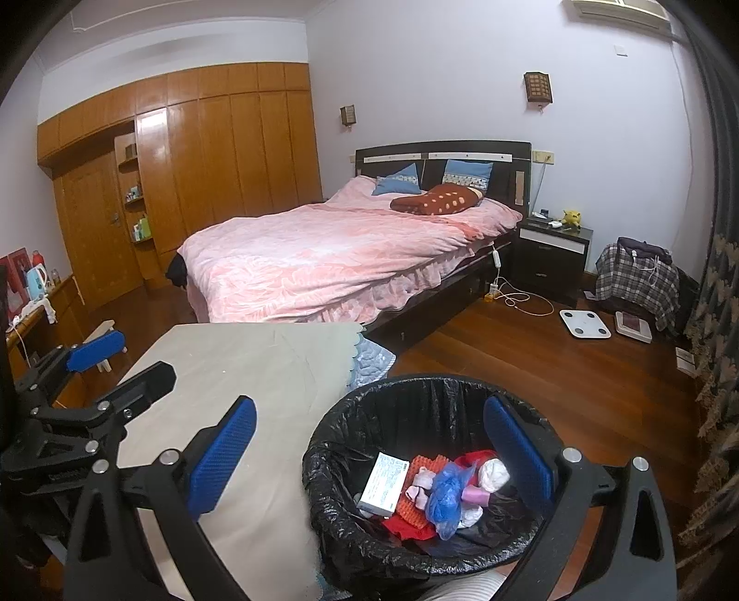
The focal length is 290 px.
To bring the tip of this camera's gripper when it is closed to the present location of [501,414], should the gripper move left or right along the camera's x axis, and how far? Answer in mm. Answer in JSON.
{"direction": "right", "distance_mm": 52}

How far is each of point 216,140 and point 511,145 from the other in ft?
10.050

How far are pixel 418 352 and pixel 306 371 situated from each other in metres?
0.895

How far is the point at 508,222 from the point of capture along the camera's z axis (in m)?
1.718

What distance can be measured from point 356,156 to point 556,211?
7.344ft

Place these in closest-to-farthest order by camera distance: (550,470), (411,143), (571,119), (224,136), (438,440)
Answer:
(550,470)
(438,440)
(571,119)
(411,143)
(224,136)

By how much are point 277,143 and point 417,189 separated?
2100 mm

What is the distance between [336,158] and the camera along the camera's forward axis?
10.633 ft

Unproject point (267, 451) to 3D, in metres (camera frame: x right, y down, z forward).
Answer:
(-0.148, 0.196, 0.358)

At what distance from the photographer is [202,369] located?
53.4 cm

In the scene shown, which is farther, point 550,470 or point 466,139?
point 466,139

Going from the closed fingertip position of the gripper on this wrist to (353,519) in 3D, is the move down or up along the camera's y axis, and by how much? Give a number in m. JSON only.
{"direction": "down", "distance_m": 0.188}

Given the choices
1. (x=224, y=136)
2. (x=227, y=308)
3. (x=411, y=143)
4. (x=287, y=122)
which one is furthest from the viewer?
(x=287, y=122)

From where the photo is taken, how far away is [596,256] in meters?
1.533

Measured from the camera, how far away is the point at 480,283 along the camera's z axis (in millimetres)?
1650

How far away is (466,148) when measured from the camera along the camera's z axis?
6.397 ft

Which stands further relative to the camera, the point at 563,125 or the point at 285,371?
the point at 563,125

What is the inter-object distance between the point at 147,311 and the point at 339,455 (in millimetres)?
2877

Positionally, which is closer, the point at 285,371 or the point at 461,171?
the point at 285,371

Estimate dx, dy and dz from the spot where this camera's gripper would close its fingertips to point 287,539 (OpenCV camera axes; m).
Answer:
(-0.096, 0.222, 0.113)

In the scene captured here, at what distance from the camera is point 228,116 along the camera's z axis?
244.3cm

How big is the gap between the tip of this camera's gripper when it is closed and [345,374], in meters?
0.397

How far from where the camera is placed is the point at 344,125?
9.432ft

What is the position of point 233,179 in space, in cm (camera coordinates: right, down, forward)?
(-163.9, -163.4, 283.7)

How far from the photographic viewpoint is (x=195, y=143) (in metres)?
2.320

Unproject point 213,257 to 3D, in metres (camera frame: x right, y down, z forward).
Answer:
(-0.719, -0.266, 1.145)

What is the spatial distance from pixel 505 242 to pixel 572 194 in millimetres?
683
